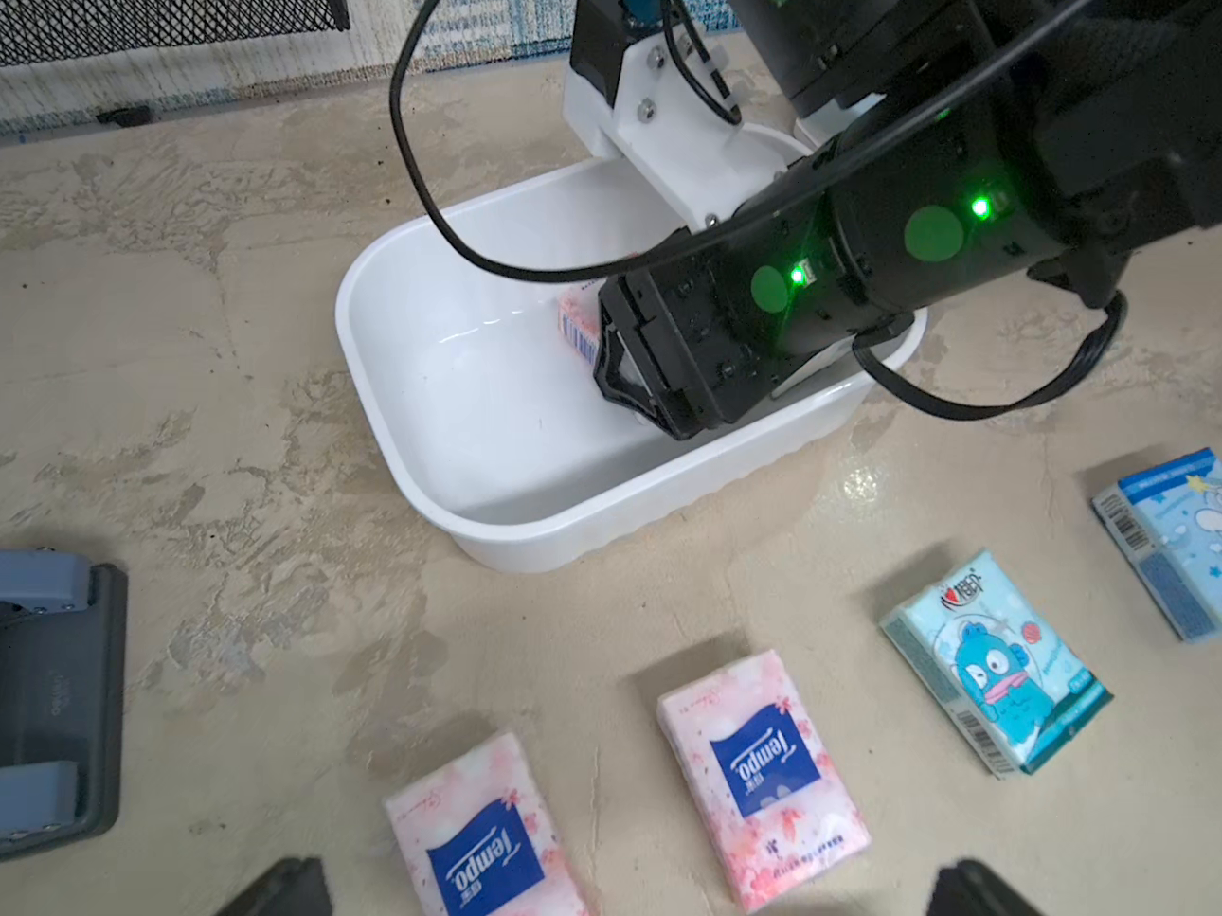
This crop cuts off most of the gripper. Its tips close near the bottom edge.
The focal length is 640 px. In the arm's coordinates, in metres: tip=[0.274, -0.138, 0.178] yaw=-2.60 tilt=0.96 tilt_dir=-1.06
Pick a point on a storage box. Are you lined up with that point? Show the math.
Storage box: pixel (590, 529)
Spot straight below the gripper: (615, 892)
Error right in the image ≈ -0.011 m
Error up in the image ≈ 0.115 m
Image right, in the arm's axes = (cos(yaw), sin(yaw)) = (cos(-2.60), sin(-2.60)) = (-0.857, -0.516)
Image up, in the arm's axes = (-sin(yaw), cos(yaw)) = (0.516, -0.857)
Move = error right × image right + error up × image up = -0.011 × (-0.857, -0.516) + 0.115 × (0.516, -0.857) = (0.069, -0.093) m
Target = tip + move = (0.274, -0.138) + (0.069, -0.093) = (0.343, -0.231) m
Distance to move = √(0.069² + (-0.093)²) = 0.116 m
Lined up (within 0.02 m)? 0.116 ≥ 0.02, so no
